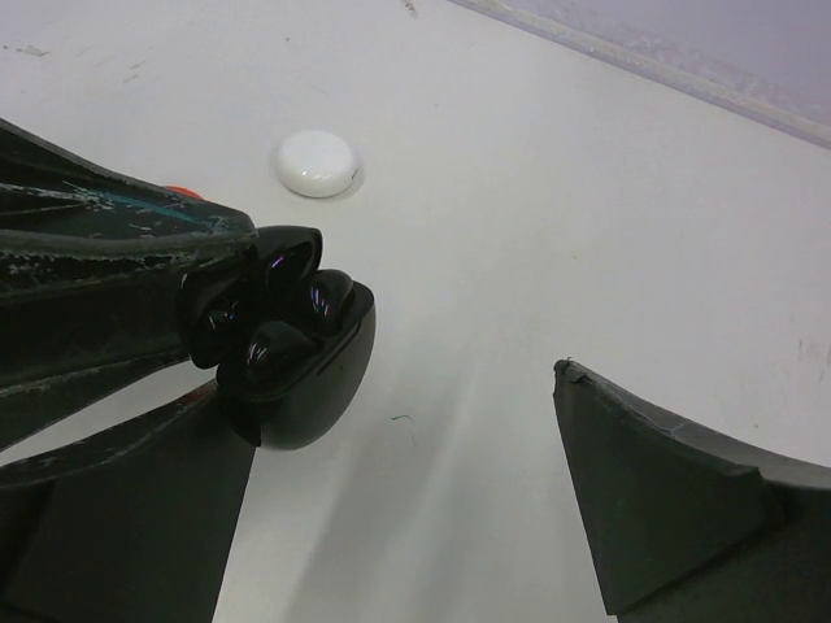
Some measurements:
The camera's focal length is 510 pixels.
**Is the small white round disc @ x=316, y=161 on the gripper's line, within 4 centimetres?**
No

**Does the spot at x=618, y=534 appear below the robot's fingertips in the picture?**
Yes

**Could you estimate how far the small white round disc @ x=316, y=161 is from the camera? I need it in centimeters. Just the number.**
30.0

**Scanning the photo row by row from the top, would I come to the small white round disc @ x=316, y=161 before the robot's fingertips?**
Yes

